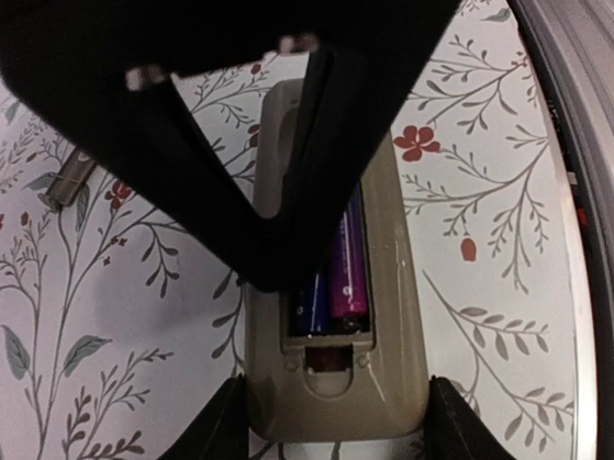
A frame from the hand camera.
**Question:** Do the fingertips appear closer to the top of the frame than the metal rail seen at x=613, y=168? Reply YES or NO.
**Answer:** NO.

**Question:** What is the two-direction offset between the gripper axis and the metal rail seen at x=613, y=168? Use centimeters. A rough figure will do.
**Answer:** In the end effector's frame, pointing the fingers straight at the metal rail seen at x=613, y=168 calls for a shift of 12 cm right and 5 cm up.

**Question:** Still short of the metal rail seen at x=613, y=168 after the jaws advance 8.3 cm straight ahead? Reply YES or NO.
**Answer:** NO

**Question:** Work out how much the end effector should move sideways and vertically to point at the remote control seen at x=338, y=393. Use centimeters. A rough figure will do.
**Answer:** 0 cm right and 1 cm up to line up with the remote control seen at x=338, y=393.

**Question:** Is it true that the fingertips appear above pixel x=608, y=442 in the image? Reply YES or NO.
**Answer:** YES.

